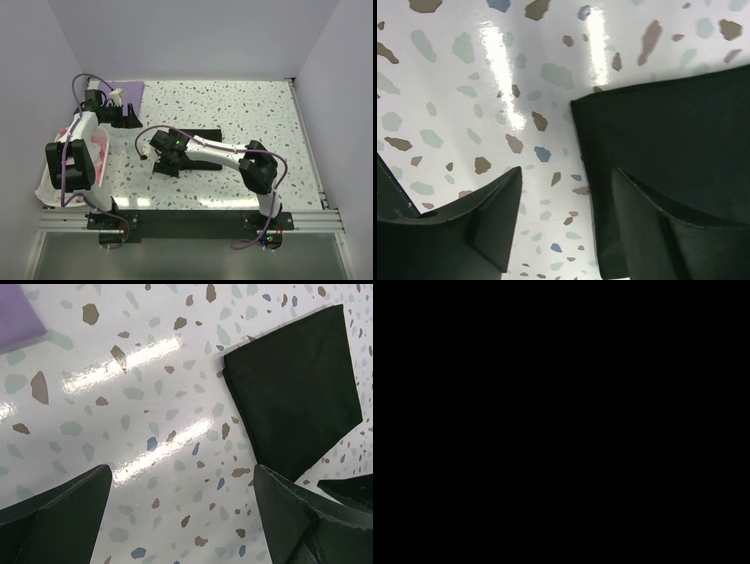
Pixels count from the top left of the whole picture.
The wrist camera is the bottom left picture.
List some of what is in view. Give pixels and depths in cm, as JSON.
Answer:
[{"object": "black shirt", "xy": [297, 389], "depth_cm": 34.2}]

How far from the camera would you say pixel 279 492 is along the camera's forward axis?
0.335 feet

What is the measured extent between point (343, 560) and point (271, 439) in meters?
0.276

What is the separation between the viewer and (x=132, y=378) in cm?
24.5

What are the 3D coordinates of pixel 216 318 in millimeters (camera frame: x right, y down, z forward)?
(35, -123, 289)

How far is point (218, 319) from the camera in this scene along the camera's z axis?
290mm

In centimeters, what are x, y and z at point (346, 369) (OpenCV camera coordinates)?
(26.2, -9.0, 39.1)

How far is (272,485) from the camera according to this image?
11.2cm

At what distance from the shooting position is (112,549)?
24.0 centimetres

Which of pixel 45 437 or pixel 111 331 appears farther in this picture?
pixel 111 331

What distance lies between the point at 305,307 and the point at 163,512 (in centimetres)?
35.4

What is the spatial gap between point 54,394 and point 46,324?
0.058m

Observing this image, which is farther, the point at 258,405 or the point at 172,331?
the point at 258,405

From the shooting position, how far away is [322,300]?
383 millimetres

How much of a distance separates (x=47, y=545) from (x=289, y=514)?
0.088 m

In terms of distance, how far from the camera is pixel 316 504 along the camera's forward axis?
0.278ft

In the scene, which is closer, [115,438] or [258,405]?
[115,438]

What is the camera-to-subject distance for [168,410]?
0.865ft
